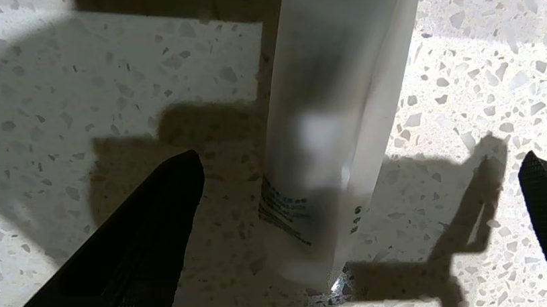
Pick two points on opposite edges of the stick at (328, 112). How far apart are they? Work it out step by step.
True size ≈ 2.8 cm
Edges: (269, 103), (393, 122)
Size in pixels = sqrt((393 - 269)^2 + (122 - 103)^2) = 125 px
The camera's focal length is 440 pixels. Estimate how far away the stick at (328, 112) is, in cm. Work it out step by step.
Depth = focal length * true size / size in pixels = 440 * 2.8 / 125 = 9.9 cm
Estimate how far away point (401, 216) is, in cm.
14.9
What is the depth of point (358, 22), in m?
0.082
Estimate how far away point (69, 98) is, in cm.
12.8
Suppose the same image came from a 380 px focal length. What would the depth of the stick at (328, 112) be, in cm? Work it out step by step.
Depth = focal length * true size / size in pixels = 380 * 2.8 / 125 = 8.5 cm
